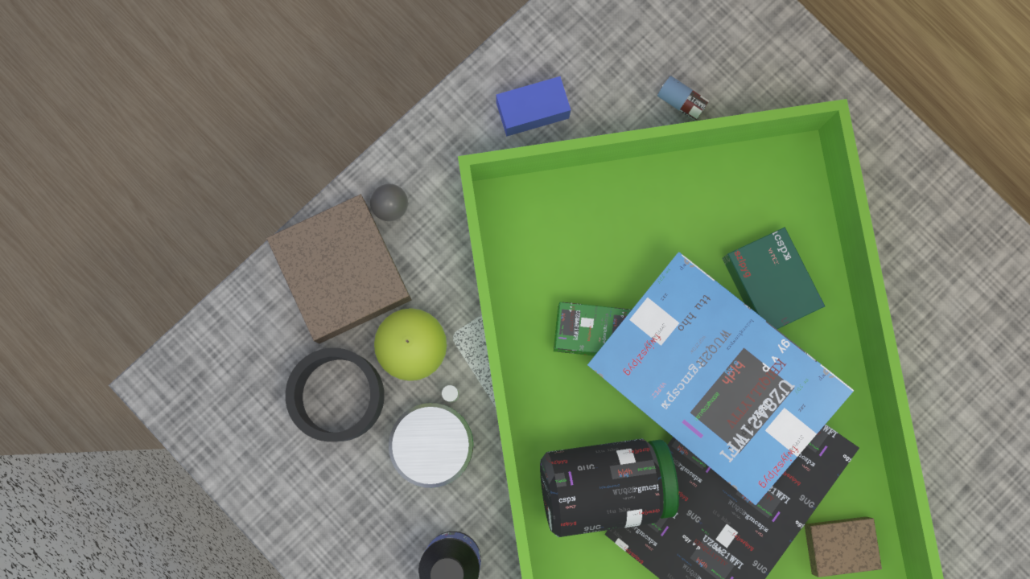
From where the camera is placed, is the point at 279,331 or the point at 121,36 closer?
the point at 279,331

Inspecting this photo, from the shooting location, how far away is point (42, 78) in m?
1.910

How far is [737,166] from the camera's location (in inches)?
45.95

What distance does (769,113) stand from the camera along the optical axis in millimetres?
1101

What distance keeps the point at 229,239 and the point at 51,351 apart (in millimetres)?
355

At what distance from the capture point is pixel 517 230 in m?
1.155

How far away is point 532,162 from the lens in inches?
44.16

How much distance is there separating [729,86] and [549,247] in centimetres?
26.6

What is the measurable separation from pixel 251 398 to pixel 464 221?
29.0cm

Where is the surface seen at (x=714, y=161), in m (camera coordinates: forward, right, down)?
(1.168, 0.214, -0.138)

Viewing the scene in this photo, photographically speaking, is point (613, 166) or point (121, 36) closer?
point (613, 166)

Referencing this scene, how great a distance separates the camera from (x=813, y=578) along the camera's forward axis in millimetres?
1110

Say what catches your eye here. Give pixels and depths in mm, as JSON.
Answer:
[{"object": "block", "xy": [533, 106], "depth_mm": 1144}, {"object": "can", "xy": [430, 445], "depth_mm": 1092}]

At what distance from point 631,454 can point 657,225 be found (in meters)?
0.265

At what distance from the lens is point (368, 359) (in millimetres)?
1138

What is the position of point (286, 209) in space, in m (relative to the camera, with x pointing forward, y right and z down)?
(1.884, -0.398, -0.139)

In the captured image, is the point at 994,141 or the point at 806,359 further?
the point at 994,141

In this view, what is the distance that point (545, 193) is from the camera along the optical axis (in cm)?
116.1
